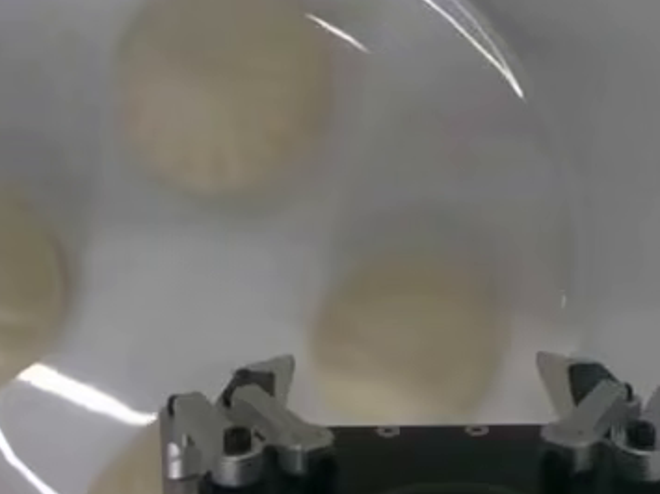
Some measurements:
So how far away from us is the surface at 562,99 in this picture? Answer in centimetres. ~25.8 centimetres
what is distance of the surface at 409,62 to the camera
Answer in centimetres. ~24.3 centimetres
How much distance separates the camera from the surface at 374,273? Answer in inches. ~10.1 inches
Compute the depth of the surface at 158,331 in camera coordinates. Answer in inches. ~10.2 inches
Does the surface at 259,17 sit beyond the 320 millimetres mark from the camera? nope
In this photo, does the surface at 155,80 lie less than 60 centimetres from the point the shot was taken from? yep
